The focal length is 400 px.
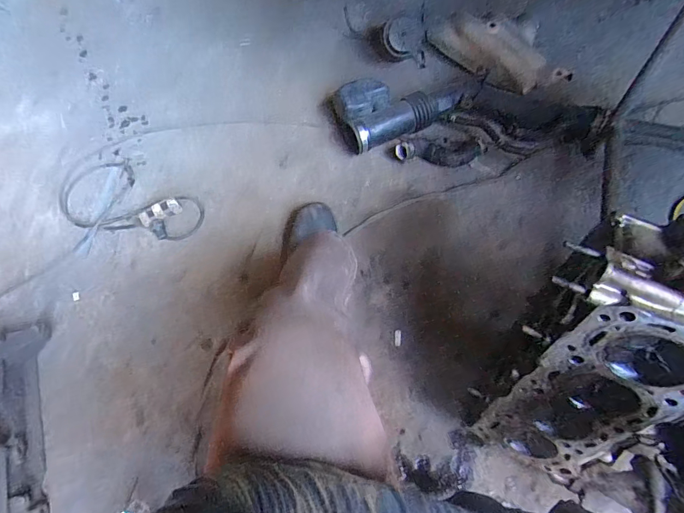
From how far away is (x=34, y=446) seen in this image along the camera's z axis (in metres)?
0.73

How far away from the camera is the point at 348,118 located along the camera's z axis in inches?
36.47

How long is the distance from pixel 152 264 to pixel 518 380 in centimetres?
76.1

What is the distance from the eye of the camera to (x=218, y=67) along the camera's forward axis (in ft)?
3.70

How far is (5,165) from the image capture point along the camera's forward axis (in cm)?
103.8

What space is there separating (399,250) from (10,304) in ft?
2.81

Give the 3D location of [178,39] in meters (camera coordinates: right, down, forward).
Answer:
(-0.495, -0.656, 1.199)

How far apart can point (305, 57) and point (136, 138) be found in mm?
506

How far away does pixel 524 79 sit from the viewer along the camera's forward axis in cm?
101.0

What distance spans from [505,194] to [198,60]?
921 millimetres

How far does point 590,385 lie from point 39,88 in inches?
58.77

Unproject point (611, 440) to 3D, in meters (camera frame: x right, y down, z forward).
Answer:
(0.335, 0.229, 0.506)

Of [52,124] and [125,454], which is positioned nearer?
[125,454]

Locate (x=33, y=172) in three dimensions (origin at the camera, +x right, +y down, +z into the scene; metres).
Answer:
(-0.797, -0.216, 1.019)

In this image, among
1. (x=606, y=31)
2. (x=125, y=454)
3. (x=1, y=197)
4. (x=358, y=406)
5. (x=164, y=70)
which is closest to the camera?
(x=358, y=406)

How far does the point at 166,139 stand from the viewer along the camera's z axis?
1.03 meters

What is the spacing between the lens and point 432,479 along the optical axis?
0.68 metres

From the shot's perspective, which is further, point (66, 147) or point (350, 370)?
point (66, 147)

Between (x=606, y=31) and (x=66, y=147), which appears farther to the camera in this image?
(x=66, y=147)

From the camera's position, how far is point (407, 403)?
0.73 meters

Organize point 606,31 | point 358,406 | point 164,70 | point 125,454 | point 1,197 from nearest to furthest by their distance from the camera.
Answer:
point 358,406 → point 125,454 → point 606,31 → point 1,197 → point 164,70

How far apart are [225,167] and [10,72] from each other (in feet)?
2.68

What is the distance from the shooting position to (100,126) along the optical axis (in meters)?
1.07
